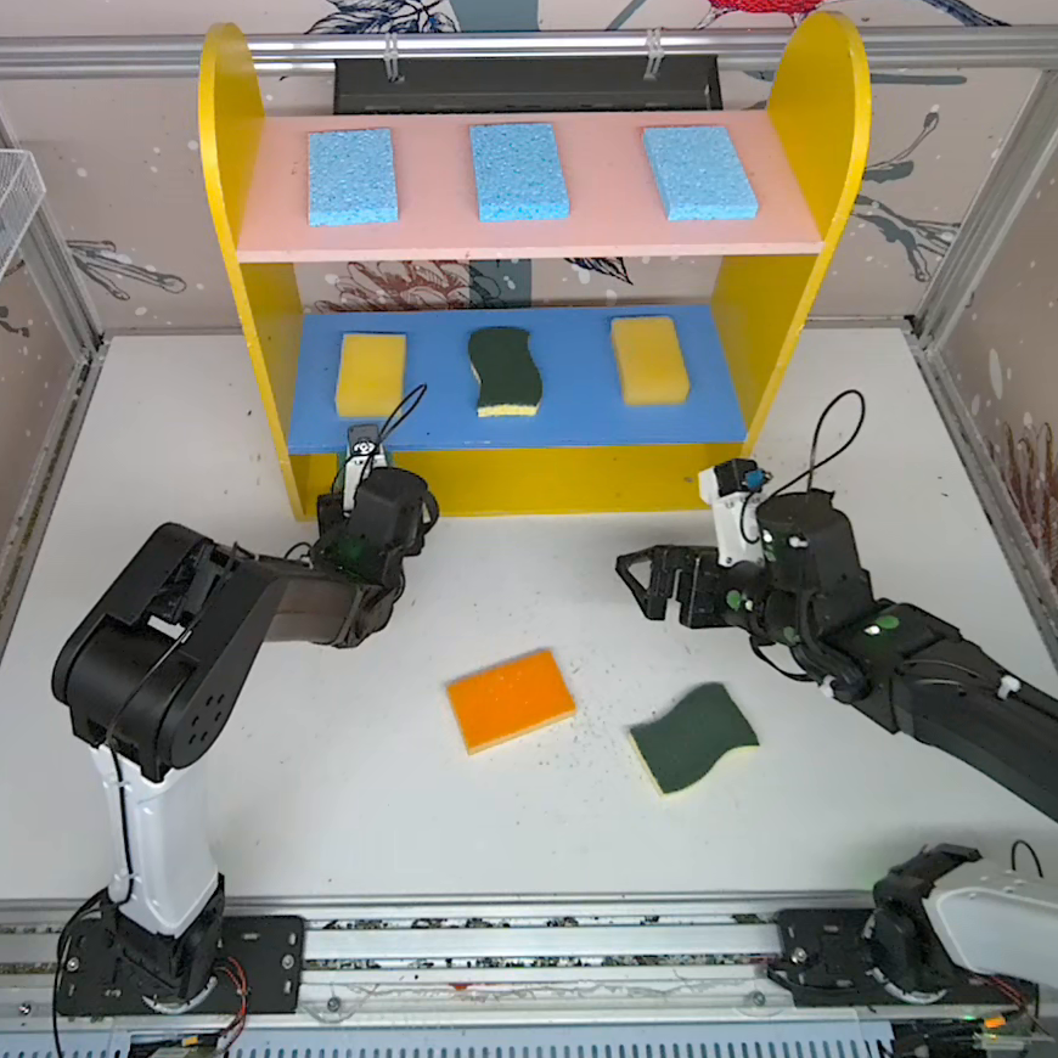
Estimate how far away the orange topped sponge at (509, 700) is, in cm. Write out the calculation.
Edges: (454, 720), (564, 679)
Physical size ≈ 11.7 cm
Apparent size = √((564 - 454)² + (720 - 679)²) = 117 px
Focal length ≈ 880 px
Distance = focal length × physical size / apparent size = 880 × 11.7 / 117 = 88.0 cm
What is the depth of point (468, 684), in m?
0.90
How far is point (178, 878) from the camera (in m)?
0.61
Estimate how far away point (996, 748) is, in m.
0.53
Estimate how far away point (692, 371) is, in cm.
97.0
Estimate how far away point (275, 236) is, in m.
0.73
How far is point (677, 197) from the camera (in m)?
0.75
